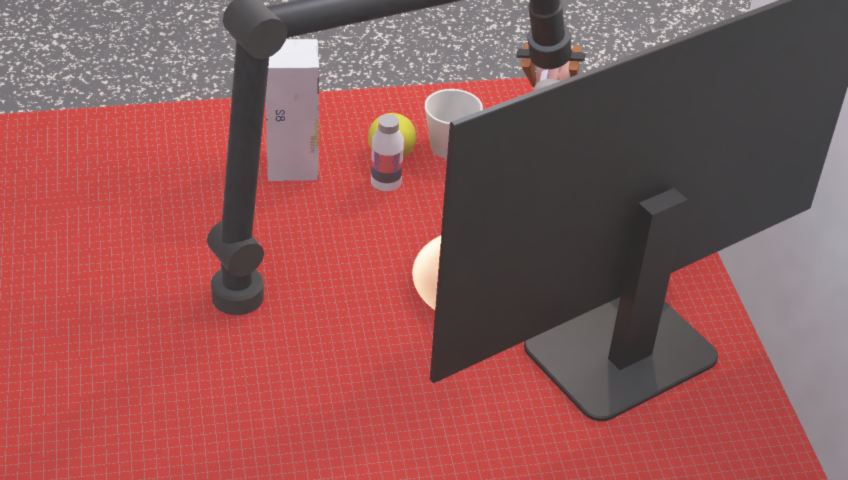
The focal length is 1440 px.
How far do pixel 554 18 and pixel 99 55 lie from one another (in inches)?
82.90

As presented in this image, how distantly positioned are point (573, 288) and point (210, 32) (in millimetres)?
2331

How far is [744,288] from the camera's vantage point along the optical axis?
2490 mm

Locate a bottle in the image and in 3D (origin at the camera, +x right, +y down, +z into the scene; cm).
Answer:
(387, 154), at (-5.3, -12.4, 208.4)

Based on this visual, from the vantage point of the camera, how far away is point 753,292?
245.2 cm

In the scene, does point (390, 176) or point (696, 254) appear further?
point (390, 176)

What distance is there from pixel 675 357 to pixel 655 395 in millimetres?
72

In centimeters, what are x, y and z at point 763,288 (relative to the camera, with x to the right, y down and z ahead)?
(56.8, 8.1, 240.8)

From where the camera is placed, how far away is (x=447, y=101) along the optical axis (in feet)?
7.227

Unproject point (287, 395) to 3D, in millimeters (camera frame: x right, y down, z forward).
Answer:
(-173, 197, 1827)

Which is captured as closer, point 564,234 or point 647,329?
point 564,234

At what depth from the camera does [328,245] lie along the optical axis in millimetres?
2037

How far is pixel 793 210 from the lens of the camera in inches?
76.29

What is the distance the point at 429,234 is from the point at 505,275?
43.4 centimetres

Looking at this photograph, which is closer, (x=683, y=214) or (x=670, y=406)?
(x=683, y=214)

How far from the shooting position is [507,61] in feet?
12.566

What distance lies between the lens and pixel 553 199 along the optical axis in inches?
63.23

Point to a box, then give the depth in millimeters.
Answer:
(293, 112), 2052 millimeters

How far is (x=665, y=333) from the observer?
6.325 ft
